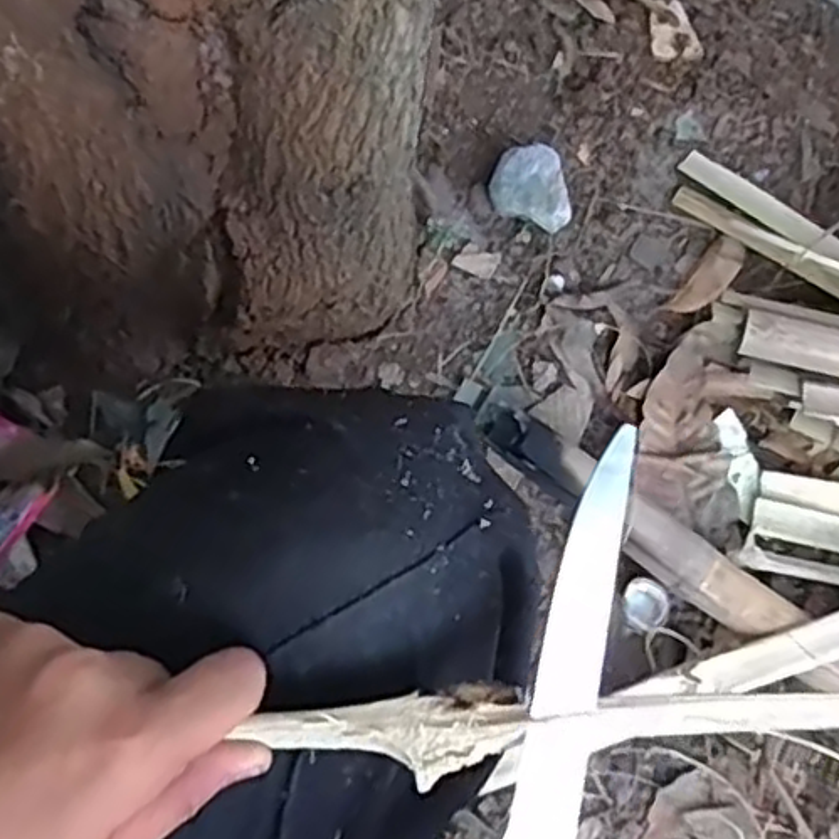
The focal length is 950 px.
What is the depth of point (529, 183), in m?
0.853
